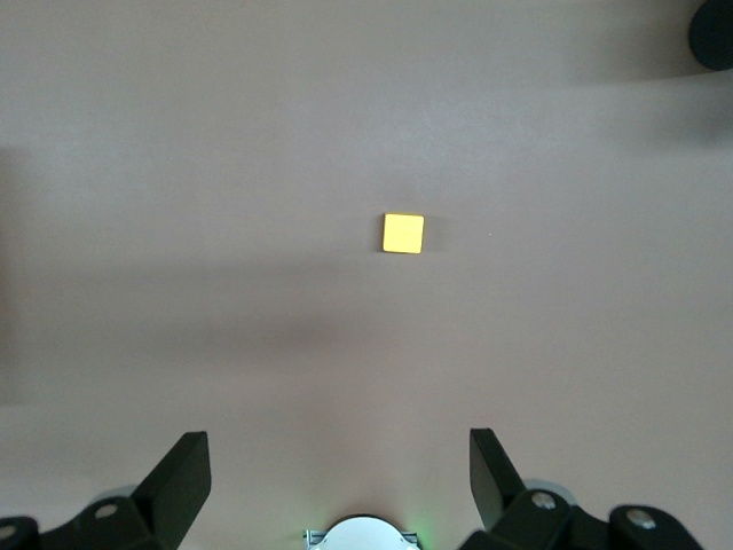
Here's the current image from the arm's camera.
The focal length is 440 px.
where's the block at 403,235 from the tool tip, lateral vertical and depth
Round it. 6 centimeters right, 6 centimeters up, 44 centimeters forward
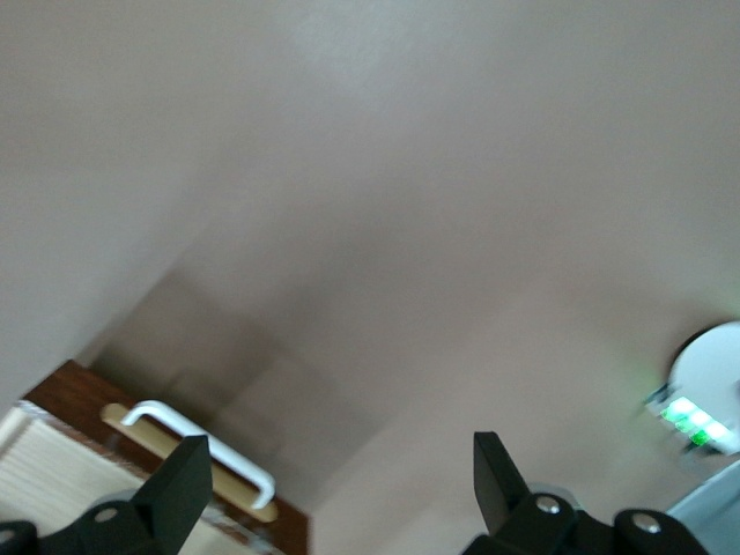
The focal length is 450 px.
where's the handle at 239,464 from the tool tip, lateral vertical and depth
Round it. 12 centimeters left, 16 centimeters down, 27 centimeters forward
